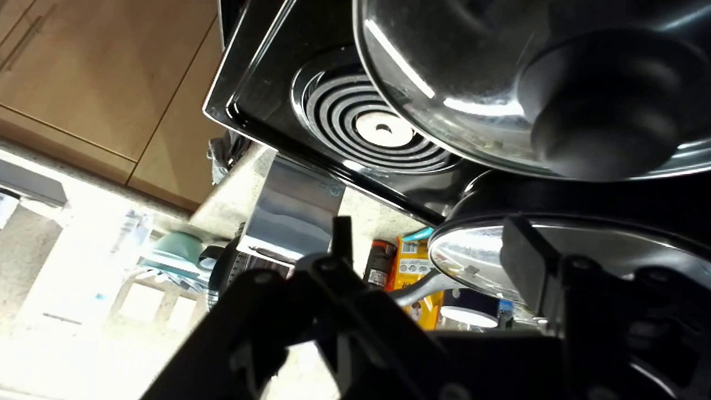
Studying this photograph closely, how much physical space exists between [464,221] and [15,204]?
145.8 centimetres

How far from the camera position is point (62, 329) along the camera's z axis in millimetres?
1466

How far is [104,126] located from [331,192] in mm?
860

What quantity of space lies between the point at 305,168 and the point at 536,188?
0.38m

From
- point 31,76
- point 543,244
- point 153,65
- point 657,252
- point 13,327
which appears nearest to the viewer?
point 543,244

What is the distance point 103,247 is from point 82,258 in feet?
0.25

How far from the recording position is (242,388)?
8.0 centimetres

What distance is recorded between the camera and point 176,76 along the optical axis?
1259mm

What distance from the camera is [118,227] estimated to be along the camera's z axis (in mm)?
1447

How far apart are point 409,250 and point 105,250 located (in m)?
1.21

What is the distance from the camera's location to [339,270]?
0.398ft

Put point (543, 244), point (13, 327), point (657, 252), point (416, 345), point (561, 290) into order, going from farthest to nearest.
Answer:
point (13, 327)
point (657, 252)
point (543, 244)
point (561, 290)
point (416, 345)

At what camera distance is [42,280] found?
1441mm

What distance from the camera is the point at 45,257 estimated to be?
1.55 meters

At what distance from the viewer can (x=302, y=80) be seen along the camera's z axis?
36.0cm

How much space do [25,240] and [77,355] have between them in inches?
18.57

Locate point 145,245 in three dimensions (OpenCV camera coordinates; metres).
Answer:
(-0.744, 0.161, 1.480)

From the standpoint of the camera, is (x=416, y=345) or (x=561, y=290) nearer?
(x=416, y=345)

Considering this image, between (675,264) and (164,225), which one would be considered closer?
(675,264)

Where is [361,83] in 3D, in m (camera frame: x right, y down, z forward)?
(0.005, -0.093, 0.333)

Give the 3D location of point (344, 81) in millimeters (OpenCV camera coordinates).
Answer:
(-9, -95, 334)

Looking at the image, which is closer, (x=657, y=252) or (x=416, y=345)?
(x=416, y=345)

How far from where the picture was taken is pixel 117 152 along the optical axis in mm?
1165
